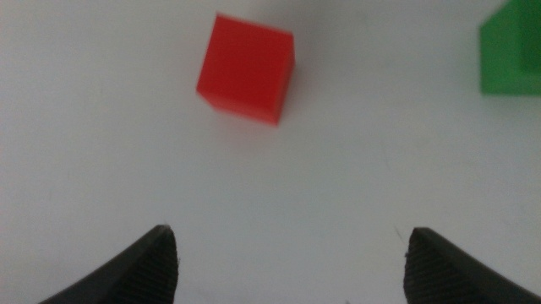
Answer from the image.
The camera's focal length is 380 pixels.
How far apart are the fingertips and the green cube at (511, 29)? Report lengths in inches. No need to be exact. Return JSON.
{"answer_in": 8}
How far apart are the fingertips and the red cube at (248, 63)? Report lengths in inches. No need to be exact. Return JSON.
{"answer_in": 5}
